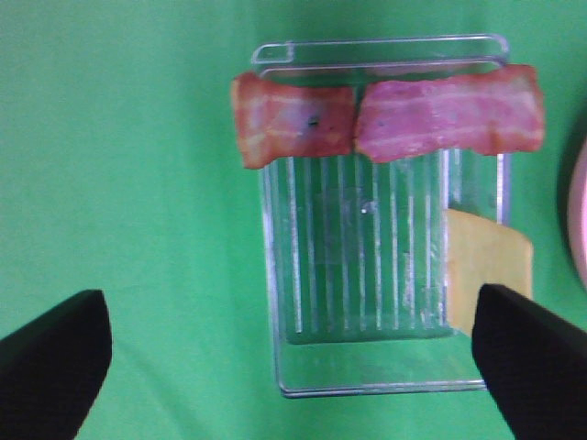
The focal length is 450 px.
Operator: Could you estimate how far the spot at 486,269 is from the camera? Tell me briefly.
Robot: About 26.1 centimetres.
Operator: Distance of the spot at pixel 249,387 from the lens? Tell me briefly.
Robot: I'd estimate 31.2 centimetres.
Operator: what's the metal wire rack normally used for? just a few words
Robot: cooling or draining food
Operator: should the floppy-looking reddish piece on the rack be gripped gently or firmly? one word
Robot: gently
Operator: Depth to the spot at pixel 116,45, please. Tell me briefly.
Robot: The spot at pixel 116,45 sits about 27.2 centimetres away.
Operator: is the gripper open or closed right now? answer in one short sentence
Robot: the gripper is open, with its two dark fingers wide apart.
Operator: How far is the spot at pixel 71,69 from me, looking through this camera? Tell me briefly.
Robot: The camera is 27.3 centimetres from the spot at pixel 71,69.
